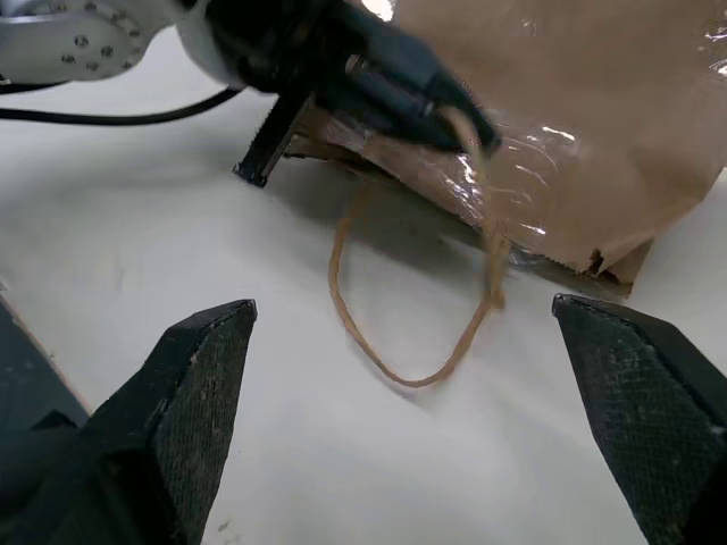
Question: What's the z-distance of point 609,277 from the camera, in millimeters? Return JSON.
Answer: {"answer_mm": 201}

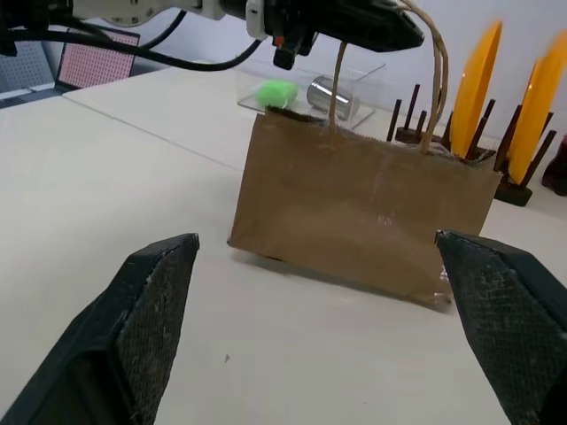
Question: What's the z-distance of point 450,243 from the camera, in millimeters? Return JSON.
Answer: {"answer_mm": 97}

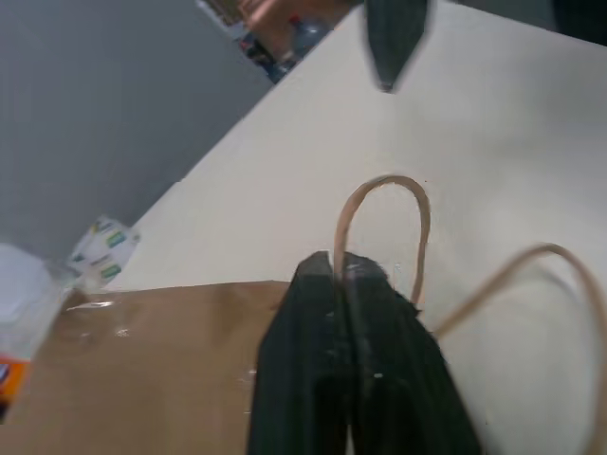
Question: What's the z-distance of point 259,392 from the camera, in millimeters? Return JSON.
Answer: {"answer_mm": 61}

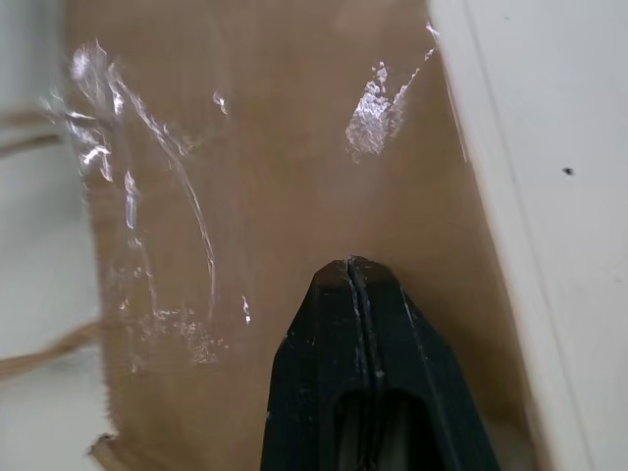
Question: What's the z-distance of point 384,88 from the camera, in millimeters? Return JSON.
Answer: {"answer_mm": 92}

